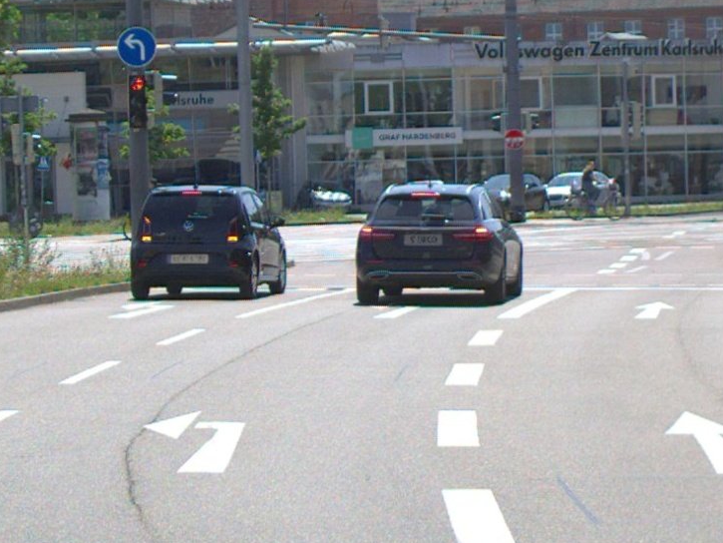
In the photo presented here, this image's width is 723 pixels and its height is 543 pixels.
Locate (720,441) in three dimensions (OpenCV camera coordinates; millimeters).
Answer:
(2194, 1036, 21041)

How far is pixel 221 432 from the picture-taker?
2167cm

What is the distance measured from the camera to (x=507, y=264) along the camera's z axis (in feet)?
137

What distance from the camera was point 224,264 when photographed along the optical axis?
143 feet

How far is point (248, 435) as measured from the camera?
21.2m

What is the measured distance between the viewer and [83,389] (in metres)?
25.8

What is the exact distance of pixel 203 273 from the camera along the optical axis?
43.8 m

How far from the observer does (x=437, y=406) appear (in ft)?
79.0

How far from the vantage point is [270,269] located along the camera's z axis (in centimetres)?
4391

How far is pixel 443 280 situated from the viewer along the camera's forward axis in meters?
42.1
